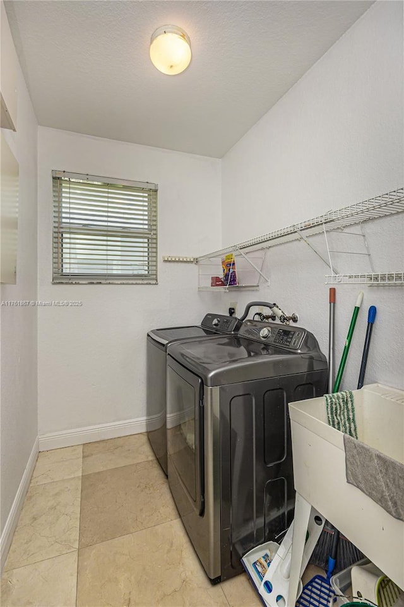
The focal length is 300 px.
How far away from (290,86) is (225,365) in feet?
6.01

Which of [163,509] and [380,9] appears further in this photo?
[163,509]

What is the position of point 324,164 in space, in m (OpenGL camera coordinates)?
(0.69, 0.78, -1.68)

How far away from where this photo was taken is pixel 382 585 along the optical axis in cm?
108

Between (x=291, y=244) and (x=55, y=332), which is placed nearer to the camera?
(x=291, y=244)

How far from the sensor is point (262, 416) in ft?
4.61

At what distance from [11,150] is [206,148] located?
5.81ft

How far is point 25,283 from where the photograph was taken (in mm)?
1970

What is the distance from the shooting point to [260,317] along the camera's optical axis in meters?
2.22

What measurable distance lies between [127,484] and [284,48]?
2.80 m

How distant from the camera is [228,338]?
6.77 feet

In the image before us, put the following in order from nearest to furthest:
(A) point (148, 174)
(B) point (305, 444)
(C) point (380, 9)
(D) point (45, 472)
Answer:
(B) point (305, 444) → (C) point (380, 9) → (D) point (45, 472) → (A) point (148, 174)

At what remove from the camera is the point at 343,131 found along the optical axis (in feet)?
5.09

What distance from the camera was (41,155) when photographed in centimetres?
237

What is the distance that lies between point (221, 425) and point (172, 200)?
214 cm

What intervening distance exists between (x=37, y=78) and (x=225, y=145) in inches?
58.4

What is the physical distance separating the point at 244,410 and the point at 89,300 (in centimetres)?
172

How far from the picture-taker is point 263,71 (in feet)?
5.87

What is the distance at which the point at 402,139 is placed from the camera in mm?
1261

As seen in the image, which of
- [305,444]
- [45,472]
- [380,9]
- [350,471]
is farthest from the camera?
[45,472]

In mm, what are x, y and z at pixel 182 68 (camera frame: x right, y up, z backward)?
(-101, 1225, -1559)

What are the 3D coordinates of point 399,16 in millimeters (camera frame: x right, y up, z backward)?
(838, 1216, -1268)
